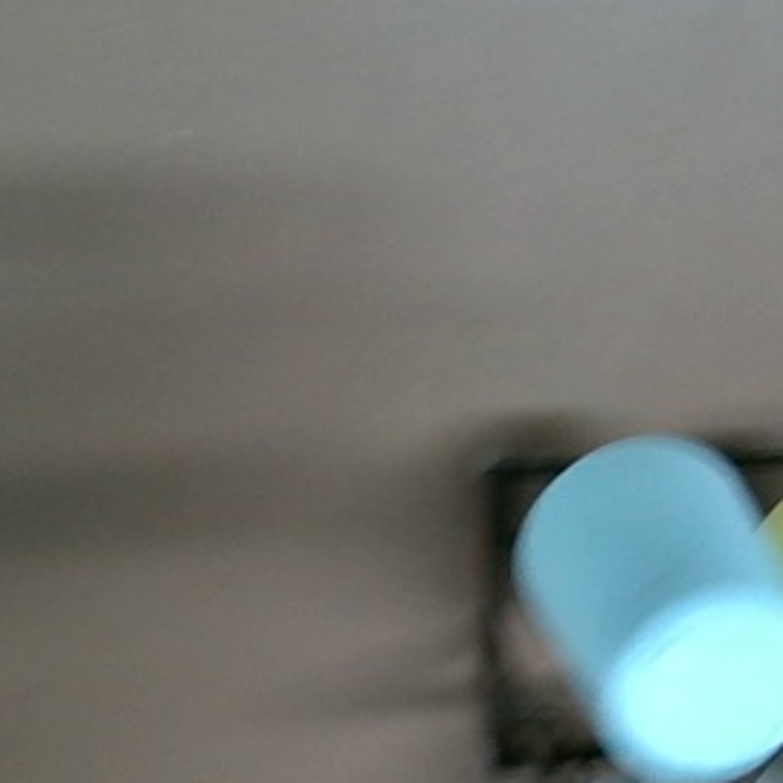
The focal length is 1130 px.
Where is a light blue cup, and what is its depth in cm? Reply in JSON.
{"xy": [682, 630], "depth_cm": 28.5}
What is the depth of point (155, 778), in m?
0.452
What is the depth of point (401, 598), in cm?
44.6
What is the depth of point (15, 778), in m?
0.442
